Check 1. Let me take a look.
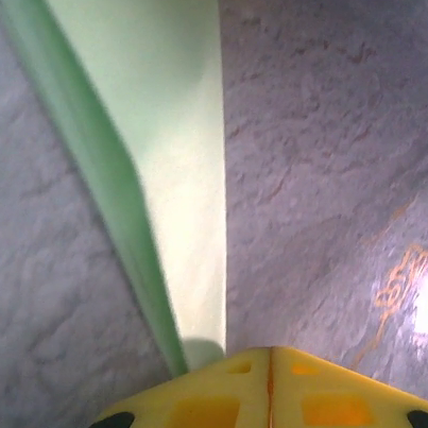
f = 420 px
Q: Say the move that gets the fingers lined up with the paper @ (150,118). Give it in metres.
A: left: 0.023, then up: 0.054
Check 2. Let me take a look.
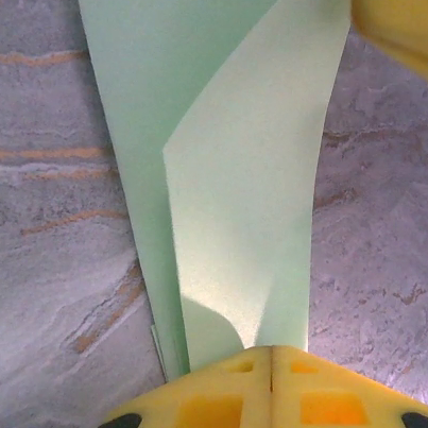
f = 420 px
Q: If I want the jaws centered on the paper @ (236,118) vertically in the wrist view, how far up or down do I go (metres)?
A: up: 0.051
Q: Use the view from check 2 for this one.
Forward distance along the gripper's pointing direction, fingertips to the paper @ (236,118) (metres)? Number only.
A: 0.025
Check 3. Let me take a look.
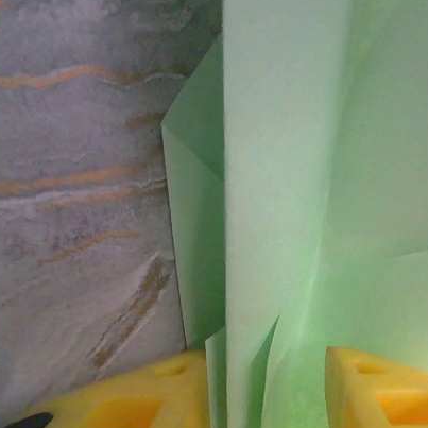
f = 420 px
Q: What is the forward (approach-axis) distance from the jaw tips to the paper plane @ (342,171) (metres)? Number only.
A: 0.024
